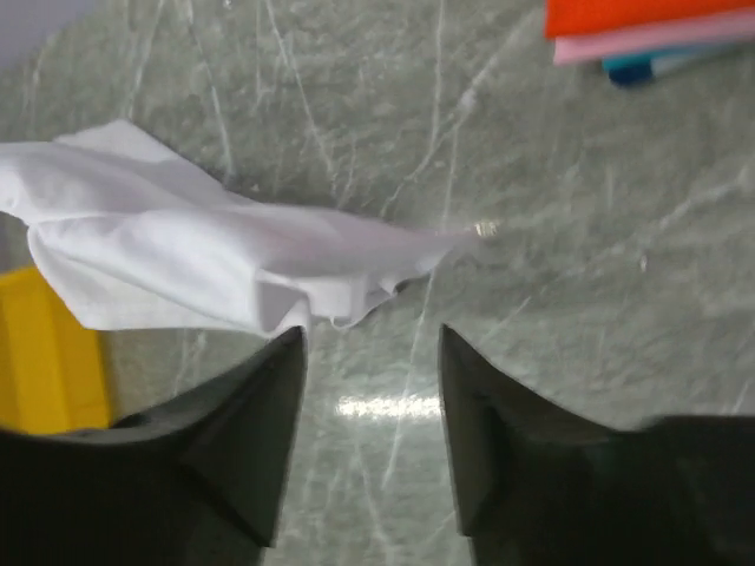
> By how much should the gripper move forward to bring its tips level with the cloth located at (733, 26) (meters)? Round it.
0.19 m
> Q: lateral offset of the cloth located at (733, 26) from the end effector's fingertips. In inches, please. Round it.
right 8 in
